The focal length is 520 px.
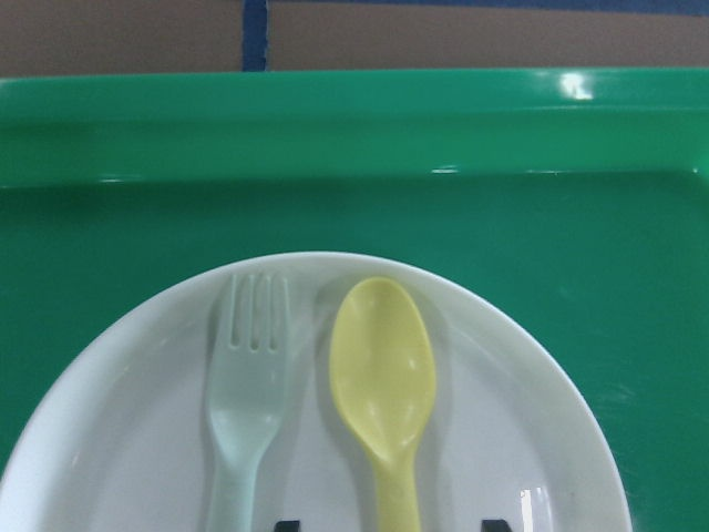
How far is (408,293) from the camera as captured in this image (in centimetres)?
16.7

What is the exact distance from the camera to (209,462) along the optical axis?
0.16 metres

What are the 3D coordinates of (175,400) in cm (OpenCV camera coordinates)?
(-5.7, 4.2, 16.5)

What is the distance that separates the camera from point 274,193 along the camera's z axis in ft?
0.59

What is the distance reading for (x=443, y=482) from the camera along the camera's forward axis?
0.17 meters

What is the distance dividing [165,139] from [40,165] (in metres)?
0.05

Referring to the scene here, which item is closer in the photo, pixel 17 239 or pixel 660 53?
pixel 17 239

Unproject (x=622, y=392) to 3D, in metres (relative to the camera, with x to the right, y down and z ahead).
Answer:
(0.093, 0.043, 0.179)

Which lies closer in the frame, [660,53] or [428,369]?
[428,369]

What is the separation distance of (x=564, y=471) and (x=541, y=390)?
0.03 meters

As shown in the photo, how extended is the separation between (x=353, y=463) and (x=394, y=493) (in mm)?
16

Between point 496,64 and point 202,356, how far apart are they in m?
0.15

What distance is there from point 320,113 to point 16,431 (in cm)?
14.1

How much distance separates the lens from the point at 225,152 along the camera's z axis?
0.548 ft

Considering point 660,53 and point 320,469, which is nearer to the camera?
point 320,469

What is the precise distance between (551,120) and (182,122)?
0.11 meters

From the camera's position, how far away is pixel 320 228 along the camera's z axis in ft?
0.59

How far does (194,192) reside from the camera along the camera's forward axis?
0.18 meters

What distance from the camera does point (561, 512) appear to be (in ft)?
0.55

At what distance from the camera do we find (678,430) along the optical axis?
0.18 meters

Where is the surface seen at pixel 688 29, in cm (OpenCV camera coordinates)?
(12.7, -9.2, 19.6)
